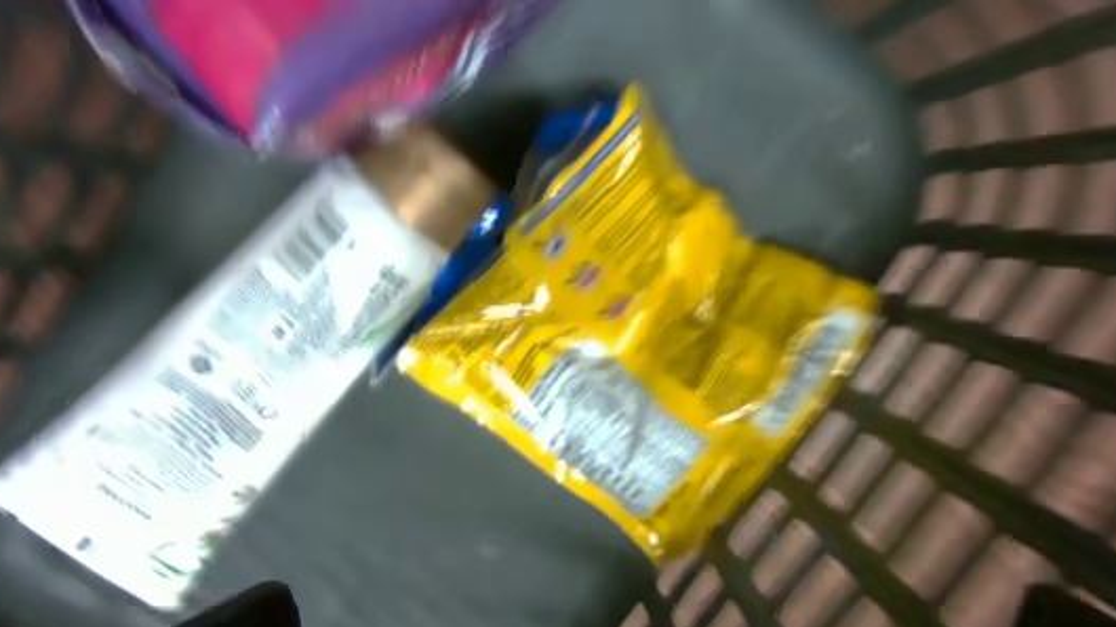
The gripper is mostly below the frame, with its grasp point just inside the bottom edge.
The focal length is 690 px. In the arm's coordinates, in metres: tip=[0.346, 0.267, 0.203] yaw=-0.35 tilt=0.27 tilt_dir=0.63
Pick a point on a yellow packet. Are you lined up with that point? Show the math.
Yellow packet: pixel (649, 344)
Going straight down, the gripper lands at: (572, 363)
Gap right in the picture ≈ 0.030 m
Gap up in the picture ≈ 0.007 m
Picture right, in the arm's axes = (cos(yaw), sin(yaw)) = (cos(-0.35), sin(-0.35)) = (0.939, -0.343)
Picture up, in the arm's axes = (-sin(yaw), cos(yaw)) = (0.343, 0.939)
Move = gap right × picture right + gap up × picture up = 0.030 × (0.939, -0.343) + 0.007 × (0.343, 0.939) = (0.031, -0.004) m
New position = tip + move = (0.346, 0.267) + (0.031, -0.004) = (0.377, 0.263) m
Distance to move = √(0.031² + (-0.004)²) = 0.031 m
Lined up (within 0.02 m)? 0.031 ≥ 0.02, so no
